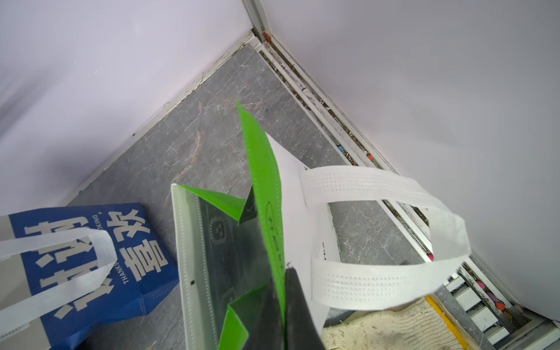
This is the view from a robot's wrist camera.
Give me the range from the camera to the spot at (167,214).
17.6 in
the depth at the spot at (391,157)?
14.2 in
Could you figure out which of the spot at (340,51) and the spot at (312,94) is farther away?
the spot at (312,94)
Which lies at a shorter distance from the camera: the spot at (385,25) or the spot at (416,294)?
the spot at (416,294)
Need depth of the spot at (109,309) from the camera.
11.2 in
